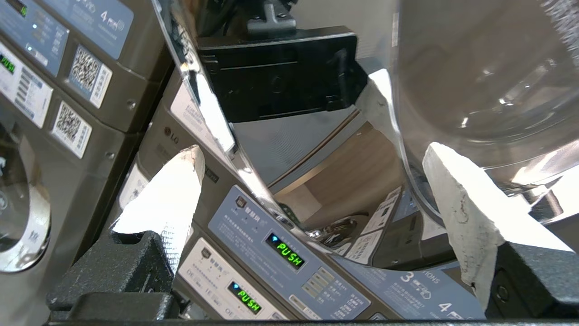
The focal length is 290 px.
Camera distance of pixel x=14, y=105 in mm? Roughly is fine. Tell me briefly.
Looking through the camera, pixel x=14, y=105 is about 652 mm away.
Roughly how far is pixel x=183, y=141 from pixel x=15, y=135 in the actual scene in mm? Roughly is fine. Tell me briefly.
A straight line from pixel x=183, y=141 to pixel x=15, y=135 would be 514 mm long.
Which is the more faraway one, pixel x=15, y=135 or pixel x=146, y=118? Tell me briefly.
As for pixel x=15, y=135 and pixel x=146, y=118, the farther away is pixel x=15, y=135.
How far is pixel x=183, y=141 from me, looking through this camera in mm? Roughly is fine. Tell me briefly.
From where the picture was taken, pixel x=183, y=141 is about 499 mm away.
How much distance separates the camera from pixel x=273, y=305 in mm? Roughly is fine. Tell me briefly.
Pixel x=273, y=305 has a depth from the camera of 495 mm.
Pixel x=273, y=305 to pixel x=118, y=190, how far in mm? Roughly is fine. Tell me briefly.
The vector from pixel x=273, y=305 to pixel x=118, y=190 has a length of 454 mm.
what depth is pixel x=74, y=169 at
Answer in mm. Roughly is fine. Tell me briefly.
The distance from the camera to pixel x=74, y=169 is 645 mm.
